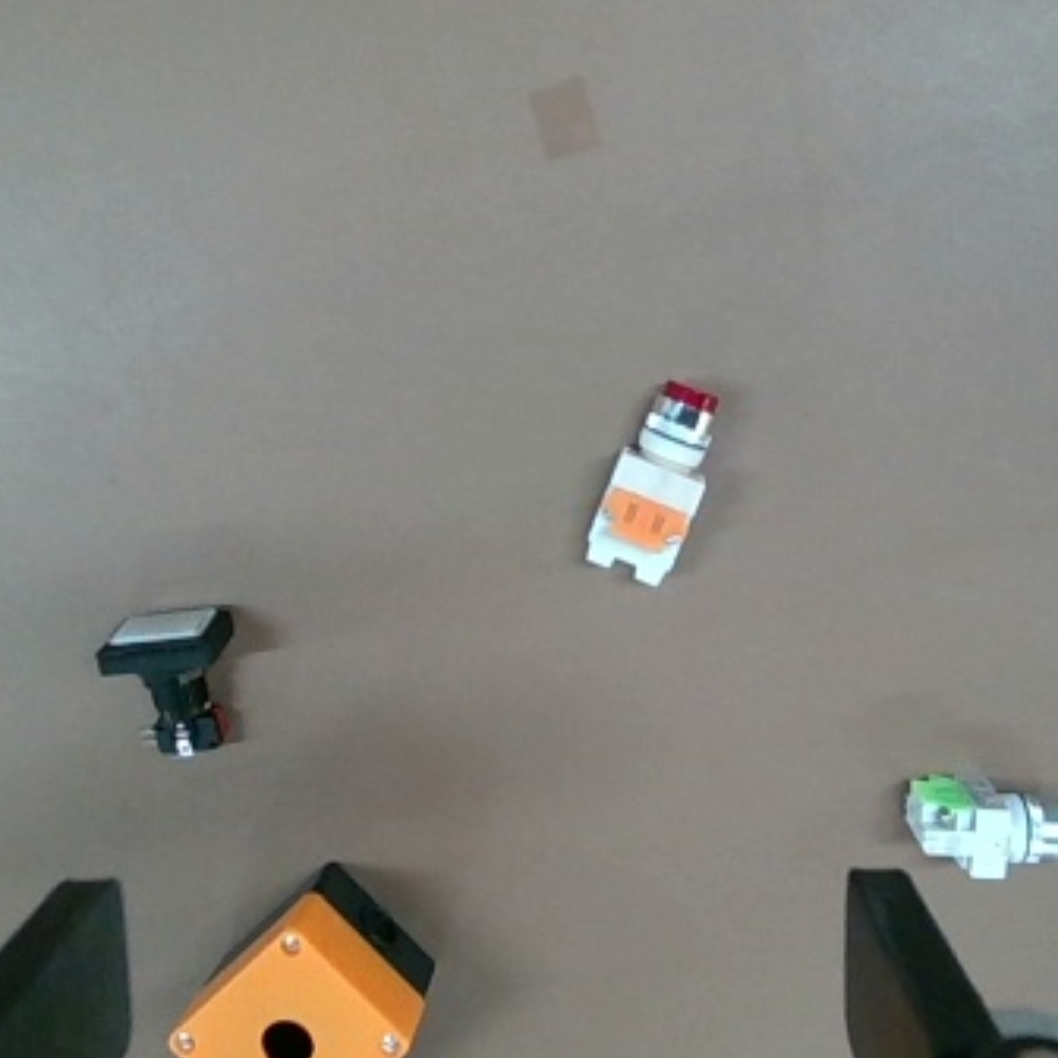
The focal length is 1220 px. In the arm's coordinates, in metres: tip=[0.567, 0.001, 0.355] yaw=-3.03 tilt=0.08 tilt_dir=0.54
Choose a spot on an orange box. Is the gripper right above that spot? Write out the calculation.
Orange box: at (313, 1009)
Spot straight below the gripper: (607, 492)
Gap right in the picture ≈ -0.120 m
Gap up in the picture ≈ -0.204 m
Picture right, in the arm's axes = (cos(yaw), sin(yaw)) = (cos(-3.03), sin(-3.03)) = (-0.994, -0.111)
Picture up, in the arm's axes = (-sin(yaw), cos(yaw)) = (0.111, -0.994)
Move = gap right · picture right + gap up · picture up = -0.120 · (-0.994, -0.111) + (-0.204) · (0.111, -0.994) = (0.097, 0.216) m
Goal = tip + move = (0.567, 0.001) + (0.097, 0.216) = (0.664, 0.217) m
Distance to move = √(0.097² + 0.216²) = 0.237 m
Lined up (within 0.02 m)? 0.237 ≥ 0.02, so no
